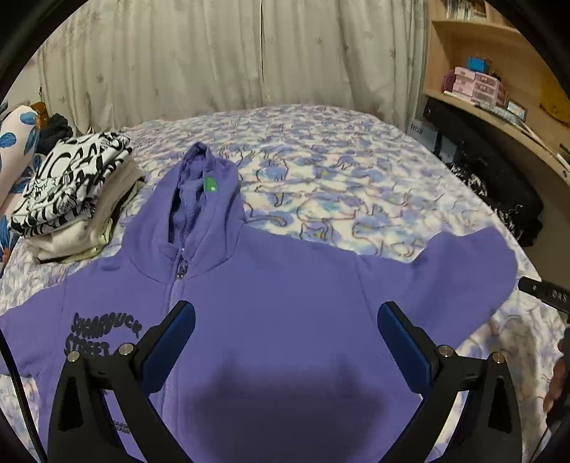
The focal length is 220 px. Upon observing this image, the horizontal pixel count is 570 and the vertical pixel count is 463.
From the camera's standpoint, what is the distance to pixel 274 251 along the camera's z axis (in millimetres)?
291

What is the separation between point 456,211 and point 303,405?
0.49 metres

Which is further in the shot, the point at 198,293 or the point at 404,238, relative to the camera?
the point at 404,238

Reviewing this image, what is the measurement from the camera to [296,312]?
0.758ft

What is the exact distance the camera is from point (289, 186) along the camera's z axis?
0.43 m

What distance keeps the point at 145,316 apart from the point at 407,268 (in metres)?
0.36

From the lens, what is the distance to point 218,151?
53.7 cm

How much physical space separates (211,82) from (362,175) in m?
0.99

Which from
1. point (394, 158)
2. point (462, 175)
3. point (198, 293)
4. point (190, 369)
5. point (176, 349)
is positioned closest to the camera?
point (176, 349)

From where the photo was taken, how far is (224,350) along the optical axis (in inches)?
7.77

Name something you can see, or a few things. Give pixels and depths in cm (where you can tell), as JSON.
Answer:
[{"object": "flowered bolster", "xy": [14, 150]}, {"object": "floral bedspread", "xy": [321, 178], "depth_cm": 45.2}, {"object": "purple zip hoodie", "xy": [278, 306], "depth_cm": 23.6}]

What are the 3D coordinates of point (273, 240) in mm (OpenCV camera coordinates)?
(-14, -2, 304)

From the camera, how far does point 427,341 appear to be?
0.225ft

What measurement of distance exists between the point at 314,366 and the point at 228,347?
0.09 m

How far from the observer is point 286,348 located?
0.659ft

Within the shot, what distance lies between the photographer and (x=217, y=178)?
40.4cm

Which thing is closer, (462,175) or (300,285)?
(300,285)

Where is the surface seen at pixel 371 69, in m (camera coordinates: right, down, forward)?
(0.448, -0.874, 0.792)
